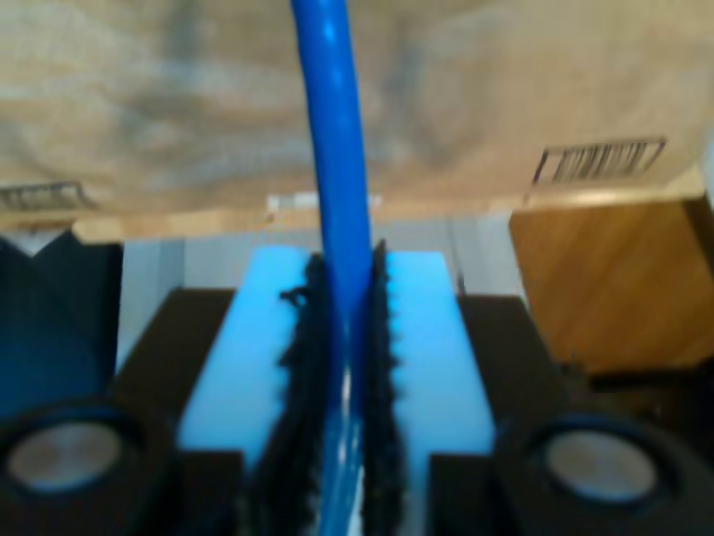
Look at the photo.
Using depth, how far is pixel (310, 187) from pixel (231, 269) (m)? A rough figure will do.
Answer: 1.41
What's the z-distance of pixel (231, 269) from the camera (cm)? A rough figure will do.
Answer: 180
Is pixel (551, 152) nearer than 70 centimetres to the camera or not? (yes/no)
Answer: Yes.
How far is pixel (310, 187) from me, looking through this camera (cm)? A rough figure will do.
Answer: 43
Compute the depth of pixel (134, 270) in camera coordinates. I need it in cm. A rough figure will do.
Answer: 183
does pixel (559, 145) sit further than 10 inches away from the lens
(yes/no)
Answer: Yes.
